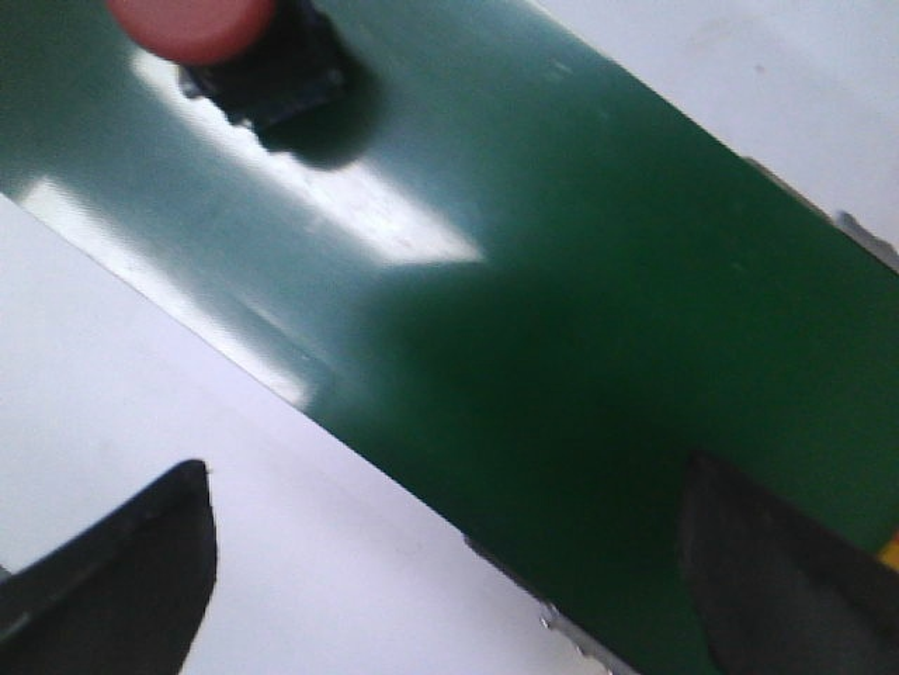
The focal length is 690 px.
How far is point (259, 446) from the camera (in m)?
0.294
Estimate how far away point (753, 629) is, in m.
0.092
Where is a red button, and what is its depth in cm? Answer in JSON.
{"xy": [186, 31], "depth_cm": 15.2}
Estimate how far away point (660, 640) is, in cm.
22.4
